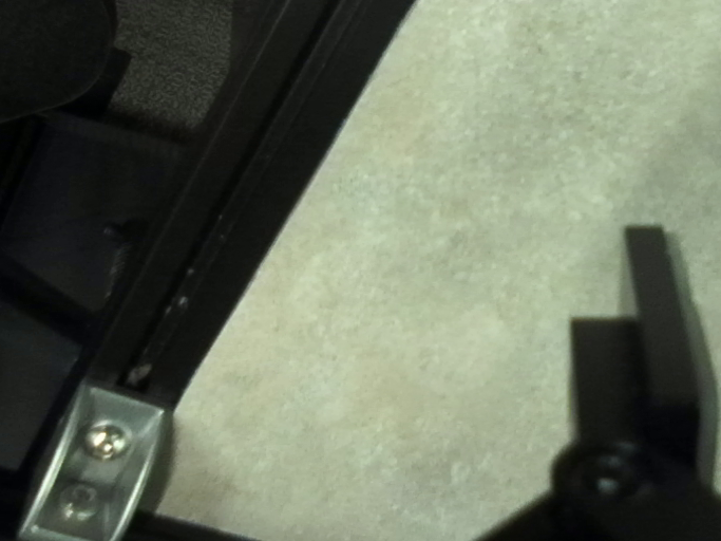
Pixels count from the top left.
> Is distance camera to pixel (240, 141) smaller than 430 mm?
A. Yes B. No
A.
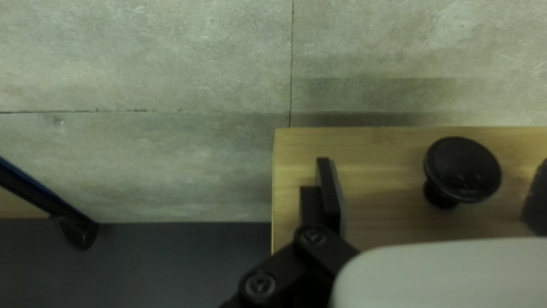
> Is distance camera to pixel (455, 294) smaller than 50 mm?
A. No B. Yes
A.
